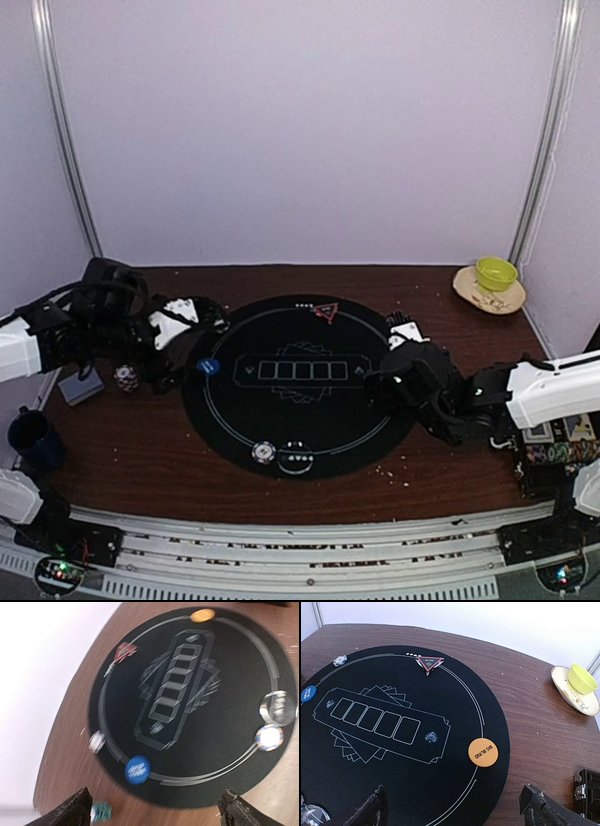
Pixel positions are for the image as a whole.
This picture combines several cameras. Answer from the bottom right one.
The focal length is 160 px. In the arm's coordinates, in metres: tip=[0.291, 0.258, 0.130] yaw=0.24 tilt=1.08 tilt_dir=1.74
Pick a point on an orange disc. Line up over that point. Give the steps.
Orange disc: pixel (483, 751)
Where the gripper would land: (445, 807)
Gap right in the picture ≈ 0.059 m
Gap up in the picture ≈ 0.085 m
Picture right, in the arm's axes = (cos(yaw), sin(yaw)) = (cos(0.24), sin(0.24)) = (0.971, 0.238)
Picture up, in the arm's axes = (-sin(yaw), cos(yaw)) = (-0.238, 0.971)
Move = gap right * picture right + gap up * picture up = 0.059 * (0.971, 0.238) + 0.085 * (-0.238, 0.971) = (0.037, 0.097) m
Goal = tip + move = (0.291, 0.258) + (0.037, 0.097) = (0.328, 0.355) m
Distance to move = sqrt(0.037^2 + 0.097^2) = 0.104 m
Lined up before moving (within 0.02 m)? 0.104 >= 0.02, so no
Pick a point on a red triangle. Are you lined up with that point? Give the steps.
Red triangle: pixel (430, 662)
Where the gripper would land: (445, 807)
Gap right in the picture ≈ -0.040 m
Gap up in the picture ≈ 0.288 m
Picture right, in the arm's axes = (cos(yaw), sin(yaw)) = (cos(0.24), sin(0.24)) = (0.971, 0.238)
Picture up, in the arm's axes = (-sin(yaw), cos(yaw)) = (-0.238, 0.971)
Move = gap right * picture right + gap up * picture up = -0.040 * (0.971, 0.238) + 0.288 * (-0.238, 0.971) = (-0.107, 0.270) m
Goal = tip + move = (0.291, 0.258) + (-0.107, 0.270) = (0.184, 0.528) m
Distance to move = sqrt((-0.107)^2 + 0.270^2) = 0.290 m
Lined up (within 0.02 m)? 0.290 >= 0.02, so no
